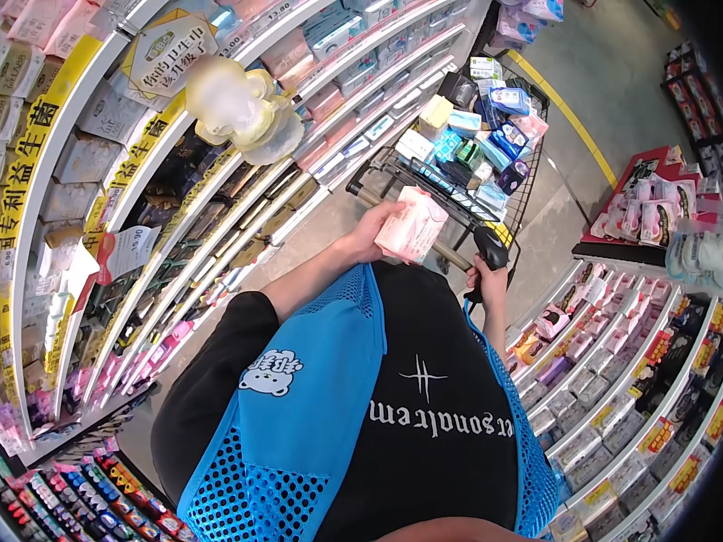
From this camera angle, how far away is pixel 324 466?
144 millimetres

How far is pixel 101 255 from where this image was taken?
397mm

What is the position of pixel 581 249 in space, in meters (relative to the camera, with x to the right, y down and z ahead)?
(1.429, -0.133, 1.382)

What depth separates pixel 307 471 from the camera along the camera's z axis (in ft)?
0.455

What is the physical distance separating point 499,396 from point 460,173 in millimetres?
616

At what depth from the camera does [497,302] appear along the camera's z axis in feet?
1.717

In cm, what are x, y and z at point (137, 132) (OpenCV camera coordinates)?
(-36.4, -23.4, 30.9)

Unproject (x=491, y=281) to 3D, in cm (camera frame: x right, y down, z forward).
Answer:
(27.0, 2.2, 53.4)

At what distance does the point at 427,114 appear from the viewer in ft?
2.151

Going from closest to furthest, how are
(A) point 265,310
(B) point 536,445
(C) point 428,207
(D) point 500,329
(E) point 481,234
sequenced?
(B) point 536,445 → (A) point 265,310 → (C) point 428,207 → (D) point 500,329 → (E) point 481,234

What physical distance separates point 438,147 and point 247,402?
2.698ft

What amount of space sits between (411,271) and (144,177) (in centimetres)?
52.0

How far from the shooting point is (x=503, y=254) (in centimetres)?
54.3

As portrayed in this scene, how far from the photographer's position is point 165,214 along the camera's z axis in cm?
53.3

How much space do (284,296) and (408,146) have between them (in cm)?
50.6

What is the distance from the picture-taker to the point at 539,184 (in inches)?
59.37

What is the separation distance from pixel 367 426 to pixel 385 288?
9.14 inches

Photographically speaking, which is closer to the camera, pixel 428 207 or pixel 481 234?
pixel 428 207

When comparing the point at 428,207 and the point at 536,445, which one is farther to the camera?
the point at 428,207

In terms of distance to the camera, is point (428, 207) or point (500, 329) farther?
point (500, 329)

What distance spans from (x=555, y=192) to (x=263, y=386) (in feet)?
6.226

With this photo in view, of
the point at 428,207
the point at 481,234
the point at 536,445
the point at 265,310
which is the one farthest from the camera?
the point at 481,234

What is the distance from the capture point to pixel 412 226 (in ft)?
1.316
